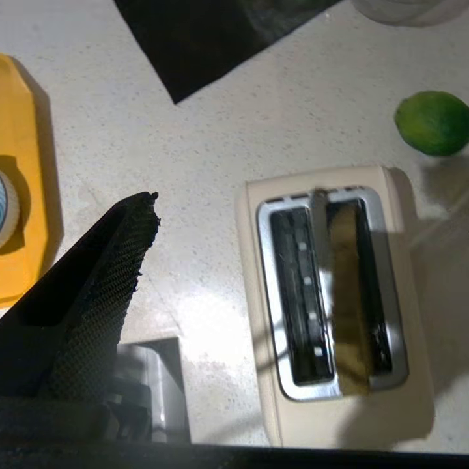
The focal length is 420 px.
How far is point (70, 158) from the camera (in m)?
0.498
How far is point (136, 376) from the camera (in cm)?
47.1
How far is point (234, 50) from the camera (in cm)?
49.7
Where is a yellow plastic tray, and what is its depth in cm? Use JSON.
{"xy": [26, 195], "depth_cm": 47.8}
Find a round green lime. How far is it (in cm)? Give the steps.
Pixel: (435, 122)
Endpoints: (409, 96), (462, 149)
Apparent size = sqrt((462 - 409)**2 + (149 - 96)**2) = 75 px
Actual size ~ 7.7 cm
Depth = focal length * actual size / apparent size = 420 * 7.7 / 75 = 43.1 cm
